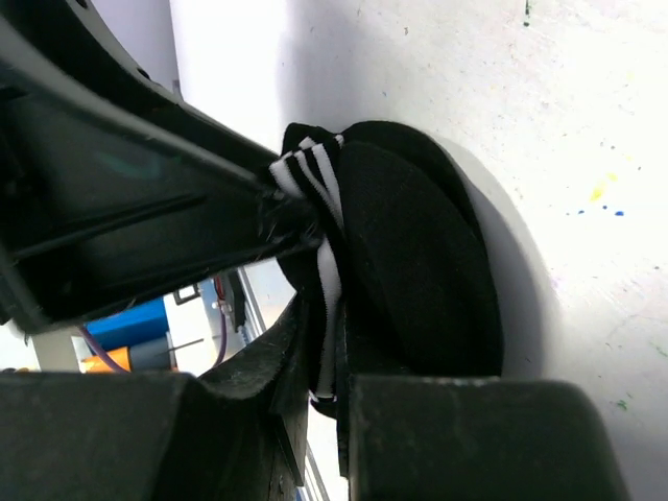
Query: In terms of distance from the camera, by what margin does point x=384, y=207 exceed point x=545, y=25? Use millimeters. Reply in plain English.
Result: Relative to point x=545, y=25, point x=384, y=207 is further back by 40 mm.
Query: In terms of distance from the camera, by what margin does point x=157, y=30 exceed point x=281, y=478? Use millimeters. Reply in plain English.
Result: Relative to point x=281, y=478, point x=157, y=30 is further back by 472 mm.
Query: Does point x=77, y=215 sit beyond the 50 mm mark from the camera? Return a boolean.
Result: True
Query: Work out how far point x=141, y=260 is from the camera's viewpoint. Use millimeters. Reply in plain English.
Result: The distance from the camera to point x=141, y=260 is 120 mm.
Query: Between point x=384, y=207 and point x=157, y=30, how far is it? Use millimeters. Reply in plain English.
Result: The distance separating point x=157, y=30 and point x=384, y=207 is roughly 583 mm.
